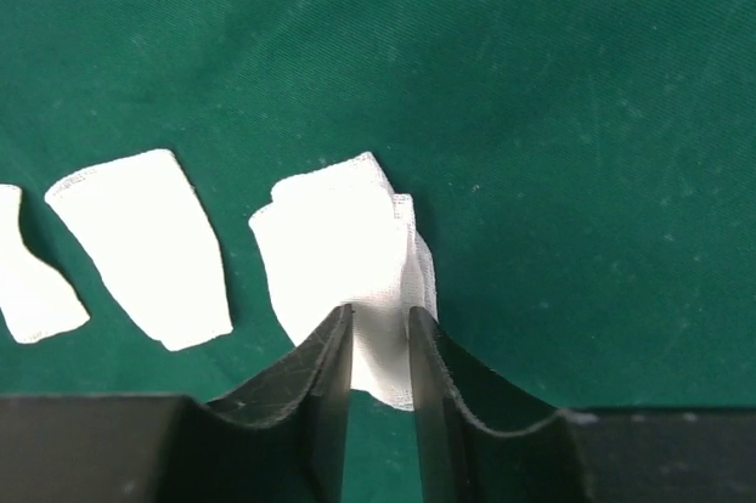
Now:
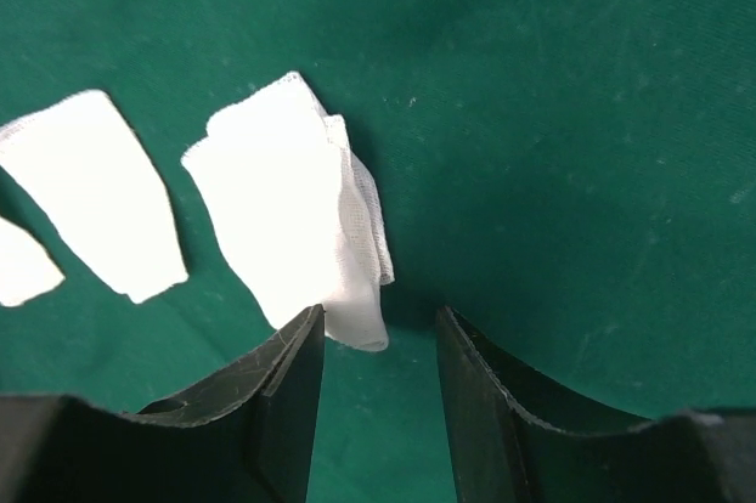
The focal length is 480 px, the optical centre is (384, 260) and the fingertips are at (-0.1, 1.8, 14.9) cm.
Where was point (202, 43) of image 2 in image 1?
[278, 116]
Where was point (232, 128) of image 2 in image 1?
[301, 195]
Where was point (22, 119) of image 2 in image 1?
[84, 170]
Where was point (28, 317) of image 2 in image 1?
[42, 355]
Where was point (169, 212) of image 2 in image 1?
[220, 265]
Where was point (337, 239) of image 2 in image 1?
[391, 305]
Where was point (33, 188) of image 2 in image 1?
[81, 234]
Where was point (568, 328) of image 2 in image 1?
[599, 398]
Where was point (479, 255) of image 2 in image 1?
[523, 328]
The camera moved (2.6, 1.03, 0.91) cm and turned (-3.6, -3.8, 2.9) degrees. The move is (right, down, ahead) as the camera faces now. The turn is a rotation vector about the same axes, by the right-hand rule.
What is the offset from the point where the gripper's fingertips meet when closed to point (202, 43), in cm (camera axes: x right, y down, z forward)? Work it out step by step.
In image 1: (278, 116)
Lens distortion: small
Corrected for the turn = (278, 116) rotated by (3.6, 3.8, -2.9) degrees = (301, 89)
Shift in x = 301 − 202 = 99 px
Pixels from centre = 301 − 384 = -83 px
Depth = (focal length × move right − pixels from centre × move ahead) ÷ shift = (480 × 2.6 − (-83) × 0.91) ÷ 99 = (1248 − (-75.53)) ÷ 99 = 1323.53 ÷ 99 = 13.4 cm
Right of the camera = (x − centre x) × depth ÷ focal length = (202 − 384) × 13.4 ÷ 480 = -5.1 cm
Down from the camera = (y − centre y) × depth ÷ focal length = (43 − 260) × 13.4 ÷ 480 = -6.1 cm
From the fingertips = (right, down, depth) − fingertips = (-5.1, -6.1, 13.4) − (-0.1, 1.8, 14.9) = (-5.0, -7.9, -1.5) cm
Would closing now pinch that exact spot? no
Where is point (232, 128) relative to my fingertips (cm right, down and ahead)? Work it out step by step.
In image 1: (301, 195)
Lens distortion: small
Corrected for the turn = (301, 195) rotated by (3.6, 3.8, -2.9) degrees = (329, 168)
Shift in x = 329 − 232 = 97 px
Pixels from centre = 329 − 384 = -55 px
Depth = (focal length × move right − pixels from centre × move ahead) ÷ shift = (480 × 2.6 − (-55) × 0.91) ÷ 97 = (1248 − (-50.05)) ÷ 97 = 1298.05 ÷ 97 = 13.4 cm
Right of the camera = (x − centre x) × depth ÷ focal length = (232 − 384) × 13.4 ÷ 480 = -4.2 cm
Down from the camera = (y − centre y) × depth ÷ focal length = (128 − 260) × 13.4 ÷ 480 = -3.7 cm
From the fingertips = (right, down, depth) − fingertips = (-4.2, -3.7, 13.4) − (-0.1, 1.8, 14.9) = (-4.1, -5.5, -1.5) cm
Would closing now pinch that exact spot? no
